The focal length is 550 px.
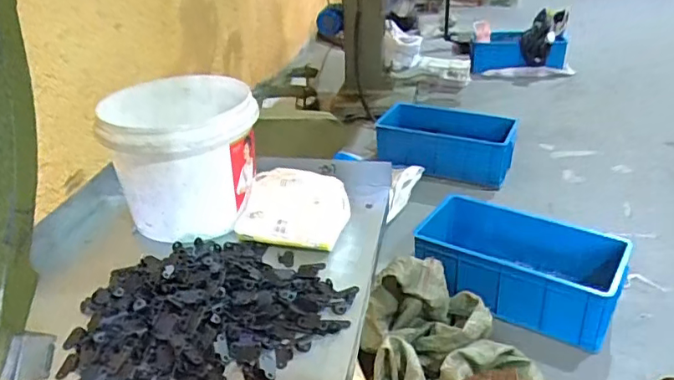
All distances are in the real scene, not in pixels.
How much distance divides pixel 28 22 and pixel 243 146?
1557 millimetres

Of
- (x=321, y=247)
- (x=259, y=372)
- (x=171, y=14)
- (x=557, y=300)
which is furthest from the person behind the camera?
(x=171, y=14)

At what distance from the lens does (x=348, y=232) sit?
2.219 ft

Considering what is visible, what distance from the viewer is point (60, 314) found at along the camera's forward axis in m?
0.573

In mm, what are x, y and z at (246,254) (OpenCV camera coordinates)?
(-103, 74, 629)

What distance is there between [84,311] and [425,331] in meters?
1.068

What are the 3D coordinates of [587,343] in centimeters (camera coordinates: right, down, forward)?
(72.7, 44.6, 160.5)

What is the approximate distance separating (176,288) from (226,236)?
0.401 feet

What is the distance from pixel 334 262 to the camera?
2.041 ft

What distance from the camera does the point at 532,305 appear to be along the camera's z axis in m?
1.605

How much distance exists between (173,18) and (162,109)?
1.722 m

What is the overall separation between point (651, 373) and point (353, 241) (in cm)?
135.3

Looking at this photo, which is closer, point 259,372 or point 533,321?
point 259,372

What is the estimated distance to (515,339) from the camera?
1563 millimetres

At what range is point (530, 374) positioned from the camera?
4.418ft

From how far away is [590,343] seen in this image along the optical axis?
5.251 feet

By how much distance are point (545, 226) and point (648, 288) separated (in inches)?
17.20

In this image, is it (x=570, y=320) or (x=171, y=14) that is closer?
(x=570, y=320)

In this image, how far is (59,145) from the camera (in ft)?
6.270

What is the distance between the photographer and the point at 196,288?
0.562 metres

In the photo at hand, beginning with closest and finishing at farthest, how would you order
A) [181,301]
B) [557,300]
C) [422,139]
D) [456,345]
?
[181,301] → [456,345] → [557,300] → [422,139]

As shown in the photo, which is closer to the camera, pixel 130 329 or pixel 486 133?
pixel 130 329

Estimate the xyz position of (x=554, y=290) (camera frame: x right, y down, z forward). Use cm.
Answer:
(61.7, 28.3, 156.6)
